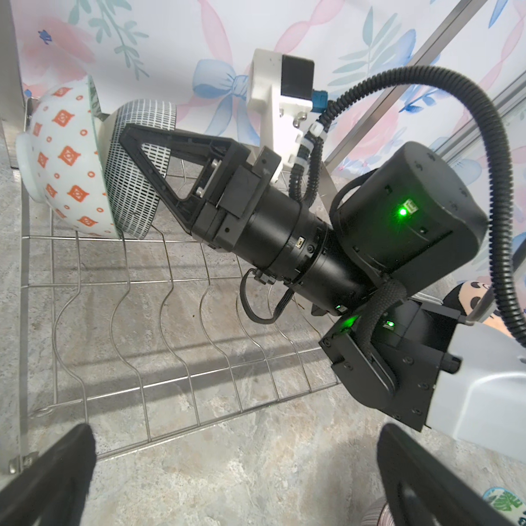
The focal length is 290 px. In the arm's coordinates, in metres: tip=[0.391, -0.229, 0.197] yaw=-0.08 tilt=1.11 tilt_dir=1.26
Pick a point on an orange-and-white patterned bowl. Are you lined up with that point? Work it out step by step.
Orange-and-white patterned bowl: at (62, 154)
Where the gripper would land, going straight down: (140, 465)
Gap right in the image ≈ -0.097 m
Gap up in the image ≈ 0.155 m
Image right, in the arm's axes = (cos(yaw), sin(yaw)) = (cos(-0.08), sin(-0.08)) = (0.997, -0.080)
Image up, in the arm's axes = (-sin(yaw), cos(yaw)) = (0.080, 0.997)
Move = gap right × image right + gap up × image up = -0.097 × (0.997, -0.080) + 0.155 × (0.080, 0.997) = (-0.084, 0.162) m
Target = tip + move = (0.391, -0.229) + (-0.084, 0.162) = (0.307, -0.067) m
Length of the move = √((-0.084)² + 0.162²) = 0.182 m
Lined up (within 0.02 m)? 0.182 ≥ 0.02, so no
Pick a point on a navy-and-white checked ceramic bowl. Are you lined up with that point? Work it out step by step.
Navy-and-white checked ceramic bowl: at (128, 191)
Where the gripper would land, going straight down: (140, 465)
Gap right in the image ≈ -0.054 m
Gap up in the image ≈ 0.156 m
Image right, in the arm's axes = (cos(yaw), sin(yaw)) = (cos(-0.08), sin(-0.08)) = (0.997, -0.080)
Image up, in the arm's axes = (-sin(yaw), cos(yaw)) = (0.080, 0.997)
Move = gap right × image right + gap up × image up = -0.054 × (0.997, -0.080) + 0.156 × (0.080, 0.997) = (-0.041, 0.160) m
Target = tip + move = (0.391, -0.229) + (-0.041, 0.160) = (0.350, -0.069) m
Length of the move = √((-0.041)² + 0.160²) = 0.165 m
Lined up (within 0.02 m)? 0.165 ≥ 0.02, so no
